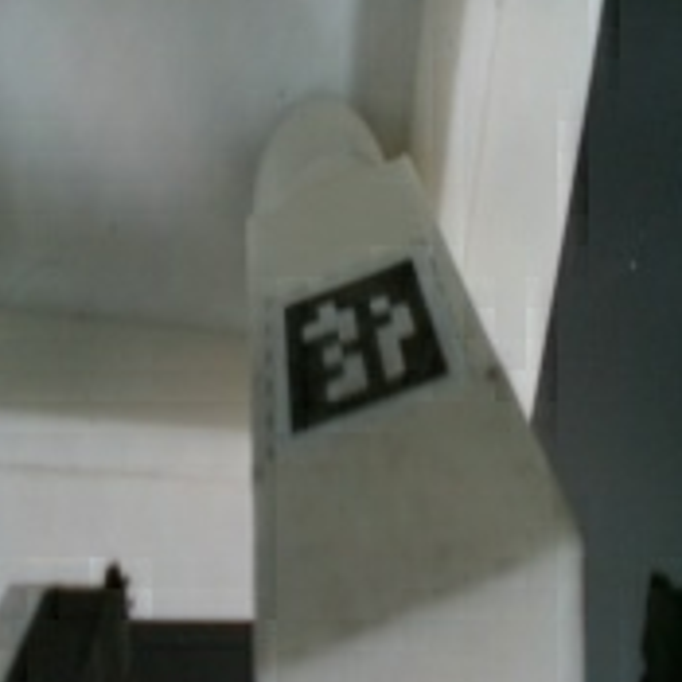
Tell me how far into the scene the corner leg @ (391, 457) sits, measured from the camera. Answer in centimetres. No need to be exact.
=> 7 cm
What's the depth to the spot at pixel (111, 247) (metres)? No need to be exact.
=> 0.14 m
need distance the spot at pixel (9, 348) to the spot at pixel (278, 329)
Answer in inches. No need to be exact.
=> 3 in
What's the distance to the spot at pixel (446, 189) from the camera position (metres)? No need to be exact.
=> 0.12 m
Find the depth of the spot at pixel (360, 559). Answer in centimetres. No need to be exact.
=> 6 cm
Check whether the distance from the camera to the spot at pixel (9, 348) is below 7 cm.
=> no
